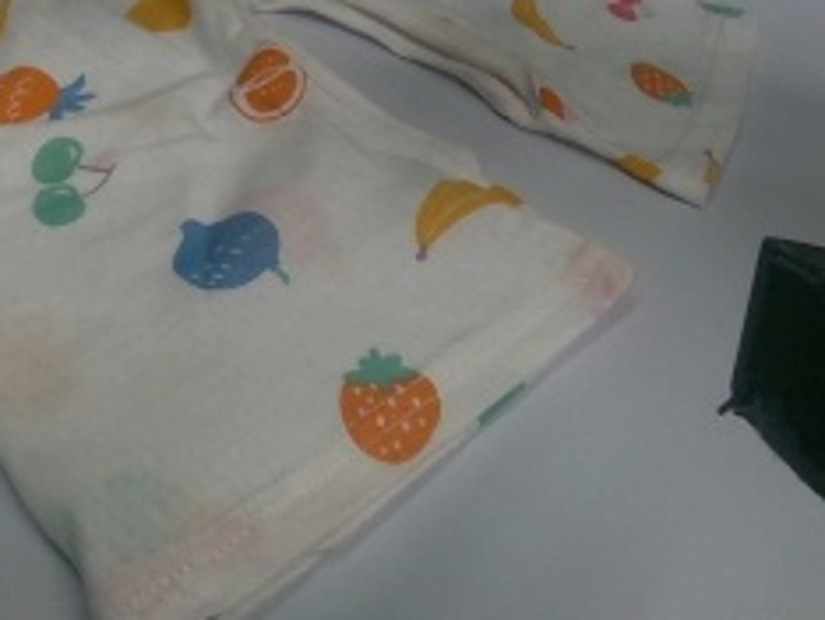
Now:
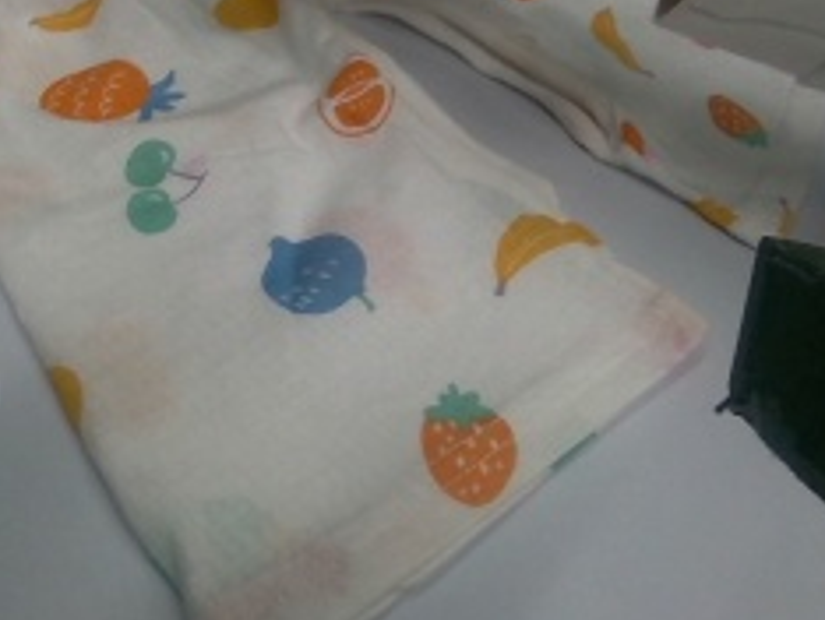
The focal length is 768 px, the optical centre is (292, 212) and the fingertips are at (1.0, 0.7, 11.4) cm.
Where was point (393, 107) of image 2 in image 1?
[306, 90]
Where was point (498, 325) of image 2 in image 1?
[420, 288]
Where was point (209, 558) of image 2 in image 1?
[110, 534]
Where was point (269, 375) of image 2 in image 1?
[179, 351]
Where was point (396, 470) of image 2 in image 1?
[313, 435]
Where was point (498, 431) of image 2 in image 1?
[421, 389]
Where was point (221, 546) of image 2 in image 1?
[124, 522]
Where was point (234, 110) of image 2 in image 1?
[144, 105]
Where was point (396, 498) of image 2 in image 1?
[313, 462]
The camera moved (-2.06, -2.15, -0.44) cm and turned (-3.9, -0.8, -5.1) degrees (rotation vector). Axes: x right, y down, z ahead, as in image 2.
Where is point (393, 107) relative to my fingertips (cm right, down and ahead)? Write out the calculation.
In image 1: (306, 90)
Lens distortion: small
Without the rotation = (306, 90) rotated by (3.9, 0.8, 5.1) degrees = (330, 38)
Disparity in y = 38 - 107 = -69 px
Pixels from centre = 38 - 212 = -174 px
Depth = (focal length * move down - pixels from centre * move ahead) / disparity = (768 * (-2.15) - (-174) * (-0.44)) / (-69) = (-1651.2 - 76.56) / (-69) = -1727.76 / (-69) = 25.0 cm
Right of the camera = (x - centre x) * depth / focal length = (393 - 292) * 25.0 / 768 = 3.3 cm
Down from the camera = (y - centre y) * depth / focal length = (107 - 212) * 25.0 / 768 = -3.4 cm
From the fingertips = (right, down, depth) - fingertips = (3.3, -3.4, 25.0) - (1.0, 0.7, 11.4) = (2.3, -4.1, 13.6) cm
Between the fingers? no
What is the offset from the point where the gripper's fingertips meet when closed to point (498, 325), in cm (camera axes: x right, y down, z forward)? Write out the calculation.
In image 1: (420, 288)
Lens distortion: small
Without the rotation = (420, 288) rotated by (3.9, 0.8, 5.1) degrees = (425, 247)
Disparity in y = 247 - 325 = -78 px
Pixels from centre = 247 - 212 = 35 px
Depth = (focal length * move down - pixels from centre * move ahead) / disparity = (768 * (-2.15) - 35 * (-0.44)) / (-78) = (-1651.2 - (-15.4)) / (-78) = -1635.8 / (-78) = 21.0 cm
Right of the camera = (x - centre x) * depth / focal length = (498 - 292) * 21.0 / 768 = 5.6 cm
Down from the camera = (y - centre y) * depth / focal length = (325 - 212) * 21.0 / 768 = 3.1 cm
From the fingertips = (right, down, depth) - fingertips = (5.6, 3.1, 21.0) - (1.0, 0.7, 11.4) = (4.6, 2.4, 9.6) cm
Between the fingers? no
